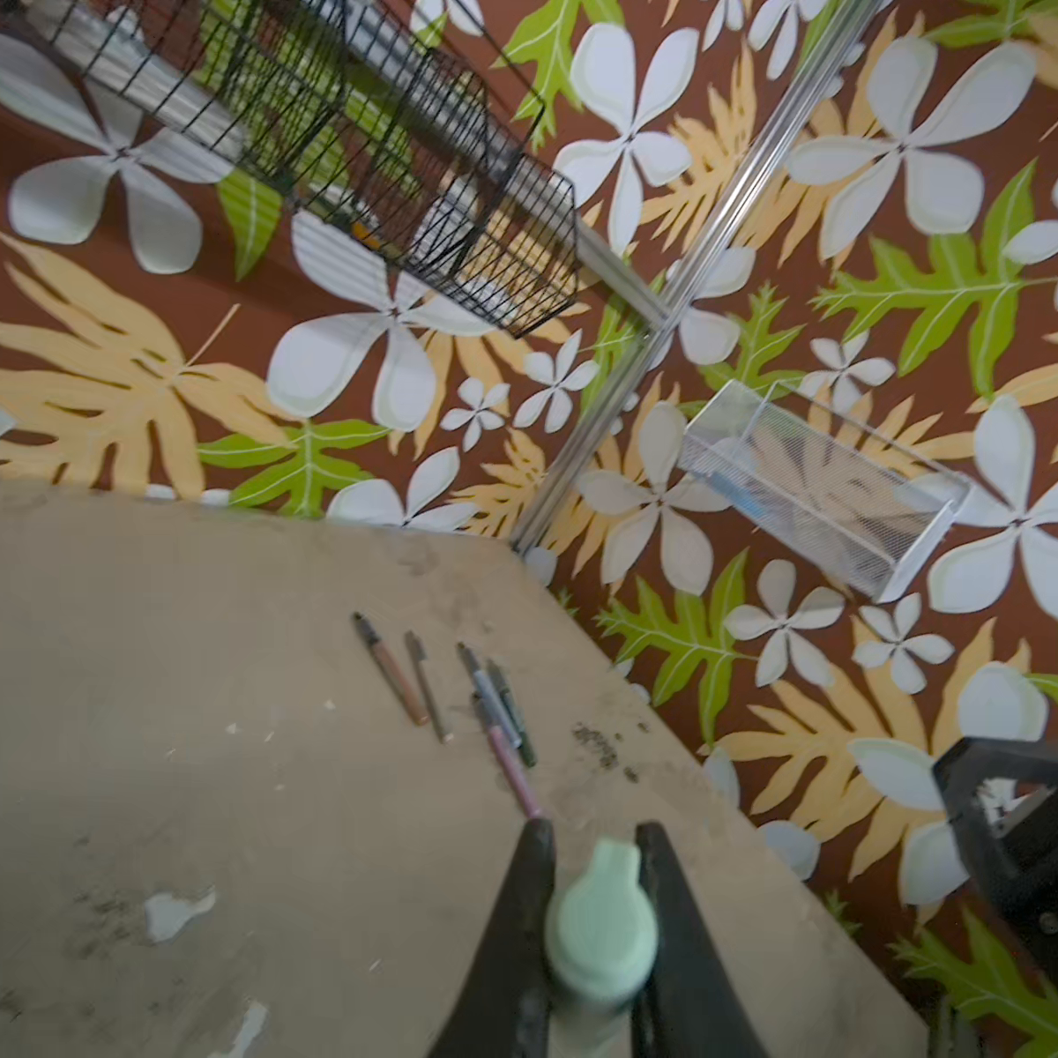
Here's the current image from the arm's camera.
### How far should the jaws open to grab the light green pen cap, in millimeters? Leave out the unit.
12

### How far does the light green pen cap extend at its longest, in millimeters? Leave out the unit.
19

### what is distance of the light green pen cap to the camera
Give it in millimeters. Leave out the unit.
66

